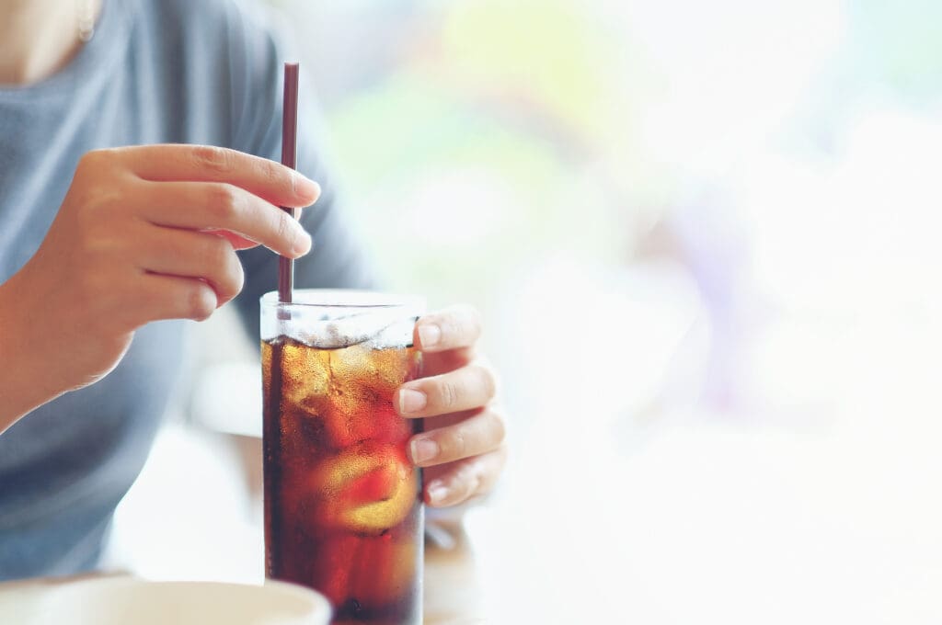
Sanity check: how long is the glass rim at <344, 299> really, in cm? Approx. 7 centimeters
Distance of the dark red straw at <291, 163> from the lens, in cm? Approx. 59 centimeters
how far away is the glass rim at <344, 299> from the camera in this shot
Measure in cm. Approx. 62 centimeters
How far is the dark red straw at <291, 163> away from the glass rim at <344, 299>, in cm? Approx. 7 centimeters
